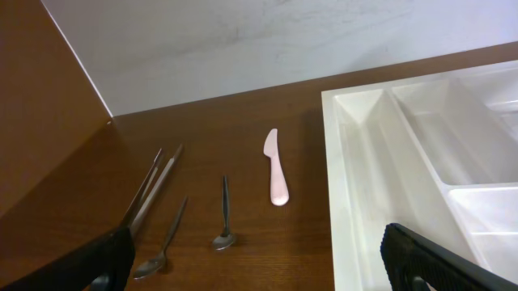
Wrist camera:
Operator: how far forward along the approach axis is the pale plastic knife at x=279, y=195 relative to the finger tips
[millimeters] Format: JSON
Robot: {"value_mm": 189}
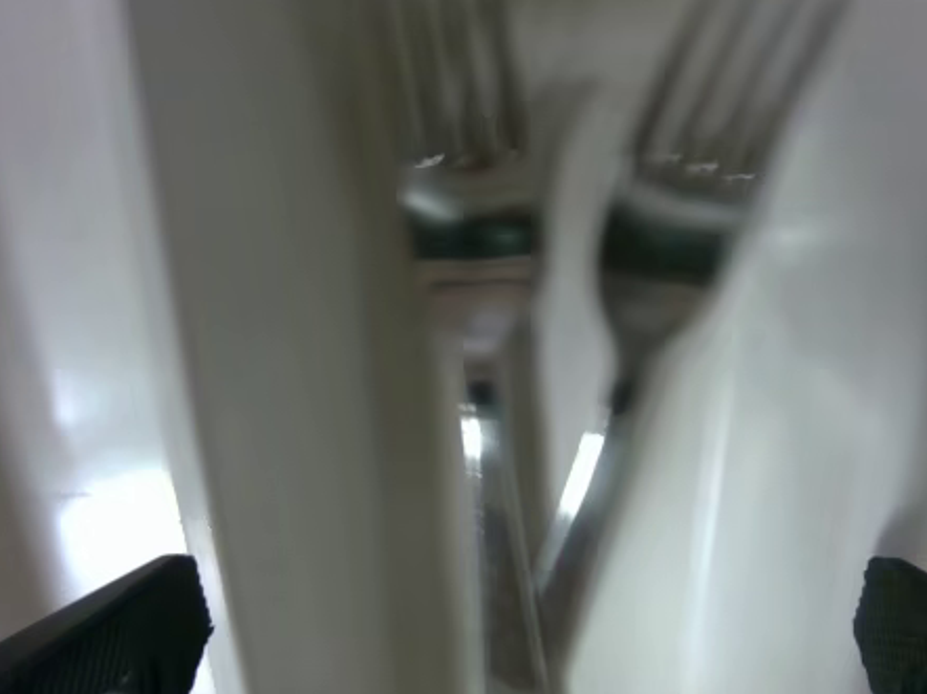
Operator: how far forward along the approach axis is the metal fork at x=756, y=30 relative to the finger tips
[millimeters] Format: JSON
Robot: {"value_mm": 54}
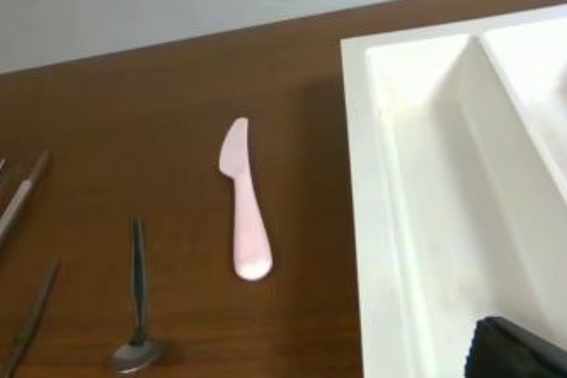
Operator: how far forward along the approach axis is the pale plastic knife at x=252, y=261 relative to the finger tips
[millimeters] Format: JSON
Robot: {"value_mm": 186}
